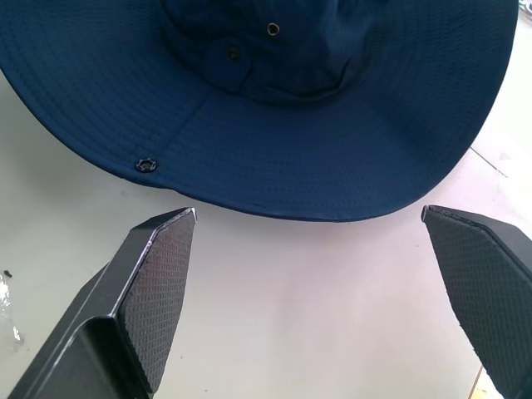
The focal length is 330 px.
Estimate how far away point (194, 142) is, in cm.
15.9
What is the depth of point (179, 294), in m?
0.09
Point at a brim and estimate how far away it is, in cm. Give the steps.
Position in the image: (93, 66)
Edge pixels: (31, 110), (489, 110)
Size in pixels = 489 - 31 = 458 px
True size ≈ 23.2 cm
Distance = focal length · true size / size in pixels = 330 · 23.2 / 458 = 16.7 cm
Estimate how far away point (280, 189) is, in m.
0.16
